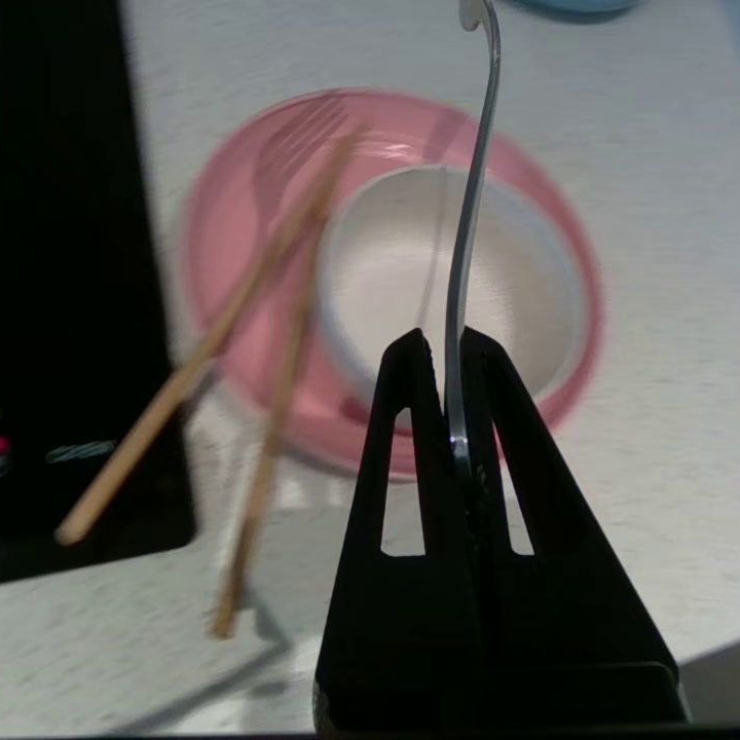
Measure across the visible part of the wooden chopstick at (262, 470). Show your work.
True size ≈ 20.5 cm
Edges: (221, 639), (335, 182)
Size in the image = √((335 − 221)² + (639 − 182)²) = 471 px
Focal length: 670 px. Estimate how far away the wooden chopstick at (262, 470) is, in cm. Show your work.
Distance = focal length × true size ÷ size in the image = 670 × 20.5 ÷ 471 = 29.2 cm
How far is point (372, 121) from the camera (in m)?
0.34
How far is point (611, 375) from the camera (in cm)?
34.8
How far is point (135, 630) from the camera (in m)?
0.25
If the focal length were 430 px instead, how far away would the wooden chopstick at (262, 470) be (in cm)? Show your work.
Distance = focal length × true size ÷ size in the image = 430 × 20.5 ÷ 471 = 18.7 cm
